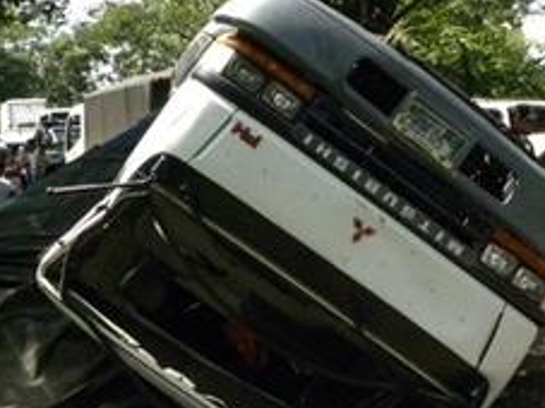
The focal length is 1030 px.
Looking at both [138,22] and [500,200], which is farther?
[138,22]

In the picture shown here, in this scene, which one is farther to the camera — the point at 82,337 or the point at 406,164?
the point at 82,337

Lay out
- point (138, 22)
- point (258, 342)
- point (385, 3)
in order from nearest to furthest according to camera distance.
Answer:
point (258, 342) → point (385, 3) → point (138, 22)

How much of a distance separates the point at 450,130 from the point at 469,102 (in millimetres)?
317

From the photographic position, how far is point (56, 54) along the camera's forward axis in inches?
2329

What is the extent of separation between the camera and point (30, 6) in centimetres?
847

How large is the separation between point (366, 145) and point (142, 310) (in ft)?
5.94

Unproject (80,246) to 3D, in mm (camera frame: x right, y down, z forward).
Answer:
(-849, 184, 4621)

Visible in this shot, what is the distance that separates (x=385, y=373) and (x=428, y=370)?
1.73 ft

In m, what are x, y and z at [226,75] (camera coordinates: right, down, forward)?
(-0.18, -0.53, 4.21)

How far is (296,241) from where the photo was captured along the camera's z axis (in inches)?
165

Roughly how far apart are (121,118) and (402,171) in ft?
49.0

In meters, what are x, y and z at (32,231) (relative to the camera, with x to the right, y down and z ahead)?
(-1.37, 0.15, 5.96)

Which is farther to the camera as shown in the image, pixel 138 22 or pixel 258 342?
pixel 138 22

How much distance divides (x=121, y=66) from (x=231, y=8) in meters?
44.8

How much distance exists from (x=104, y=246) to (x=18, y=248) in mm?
1187

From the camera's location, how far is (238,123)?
4179mm

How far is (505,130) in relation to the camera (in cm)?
448

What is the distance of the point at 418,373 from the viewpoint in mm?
4330

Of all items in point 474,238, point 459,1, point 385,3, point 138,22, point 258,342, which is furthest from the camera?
point 138,22

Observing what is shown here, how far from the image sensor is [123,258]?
5091mm

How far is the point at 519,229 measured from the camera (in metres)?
4.19

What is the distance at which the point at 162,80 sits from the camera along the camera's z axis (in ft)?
53.3
